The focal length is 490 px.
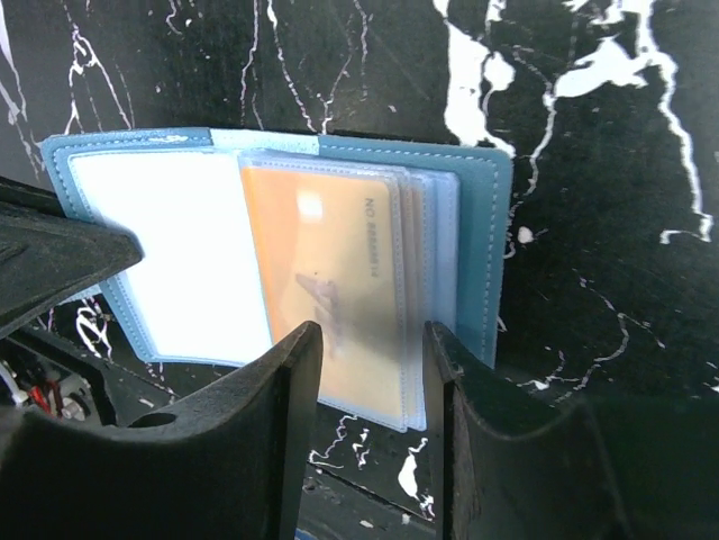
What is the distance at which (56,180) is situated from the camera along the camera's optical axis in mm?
169

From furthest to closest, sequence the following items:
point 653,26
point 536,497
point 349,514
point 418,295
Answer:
point 349,514
point 418,295
point 653,26
point 536,497

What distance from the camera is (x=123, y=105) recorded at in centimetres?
18.9

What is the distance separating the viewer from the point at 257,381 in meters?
0.10

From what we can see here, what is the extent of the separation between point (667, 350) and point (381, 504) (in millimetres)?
153

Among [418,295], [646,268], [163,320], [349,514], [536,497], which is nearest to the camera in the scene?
[536,497]

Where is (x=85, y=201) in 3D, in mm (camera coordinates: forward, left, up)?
(174, 94, 23)

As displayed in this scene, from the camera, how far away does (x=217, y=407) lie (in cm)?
8.2

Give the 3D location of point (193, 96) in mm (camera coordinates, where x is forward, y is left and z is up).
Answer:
(169, 56, 59)

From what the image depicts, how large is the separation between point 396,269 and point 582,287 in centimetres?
5.2

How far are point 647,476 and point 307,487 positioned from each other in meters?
0.25

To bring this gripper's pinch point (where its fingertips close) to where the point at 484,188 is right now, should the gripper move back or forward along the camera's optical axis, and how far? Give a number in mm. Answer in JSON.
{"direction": "back", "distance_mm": 23}

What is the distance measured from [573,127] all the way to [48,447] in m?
0.12

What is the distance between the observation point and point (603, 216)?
4.62 inches

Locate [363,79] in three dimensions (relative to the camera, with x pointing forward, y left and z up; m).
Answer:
(0.135, -0.001, 0.052)

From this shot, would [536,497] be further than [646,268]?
No

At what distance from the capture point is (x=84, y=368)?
1.046 feet

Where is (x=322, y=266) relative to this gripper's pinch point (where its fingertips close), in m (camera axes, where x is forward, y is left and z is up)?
(0.004, 0.014, 0.020)

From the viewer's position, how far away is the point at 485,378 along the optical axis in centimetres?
9.4

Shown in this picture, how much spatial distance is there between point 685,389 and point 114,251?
0.617 ft

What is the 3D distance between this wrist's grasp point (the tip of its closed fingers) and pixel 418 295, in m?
0.02

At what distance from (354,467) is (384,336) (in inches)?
3.71

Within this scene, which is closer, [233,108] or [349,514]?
[233,108]

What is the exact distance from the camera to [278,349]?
0.12 meters

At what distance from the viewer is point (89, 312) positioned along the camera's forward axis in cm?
28.3

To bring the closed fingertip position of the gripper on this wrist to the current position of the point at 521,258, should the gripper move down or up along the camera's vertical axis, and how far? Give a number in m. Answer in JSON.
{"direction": "up", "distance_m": 0.022}
